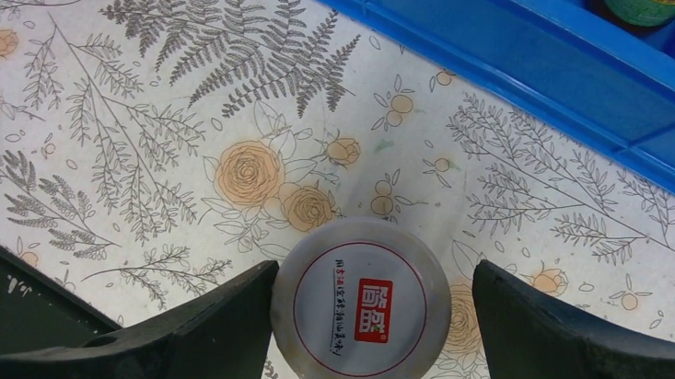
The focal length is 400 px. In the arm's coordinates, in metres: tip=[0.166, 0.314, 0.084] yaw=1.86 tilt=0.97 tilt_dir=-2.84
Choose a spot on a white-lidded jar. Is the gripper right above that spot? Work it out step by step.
White-lidded jar: pixel (360, 310)
Spot straight below the gripper: (374, 269)
Error right in the image ≈ -0.004 m
Error up in the image ≈ -0.012 m
Image right, in the arm's axes = (cos(yaw), sin(yaw)) = (cos(1.86), sin(1.86)) = (-0.285, 0.958)
Image up, in the arm's axes = (-sin(yaw), cos(yaw)) = (-0.958, -0.285)
Move = error right × image right + error up × image up = -0.004 × (-0.285, 0.958) + (-0.012) × (-0.958, -0.285) = (0.013, 0.000) m
Goal = tip + move = (0.166, 0.314) + (0.013, 0.000) = (0.179, 0.314) m
Distance to move = √(0.013² + 0.000²) = 0.013 m
Lined up (within 0.02 m)? 0.013 < 0.02, so yes
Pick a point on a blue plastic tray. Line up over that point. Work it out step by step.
Blue plastic tray: pixel (656, 97)
Spot straight below the gripper: (374, 269)
Error right in the image ≈ 0.117 m
Error up in the image ≈ 0.071 m
Image right, in the arm's axes = (cos(yaw), sin(yaw)) = (cos(1.86), sin(1.86)) = (-0.285, 0.958)
Image up, in the arm's axes = (-sin(yaw), cos(yaw)) = (-0.958, -0.285)
Move = error right × image right + error up × image up = 0.117 × (-0.285, 0.958) + 0.071 × (-0.958, -0.285) = (-0.101, 0.092) m
Goal = tip + move = (0.166, 0.314) + (-0.101, 0.092) = (0.065, 0.406) m
Distance to move = √((-0.101)² + 0.092²) = 0.137 m
Already lined up (within 0.02 m)? 0.137 ≥ 0.02, so no
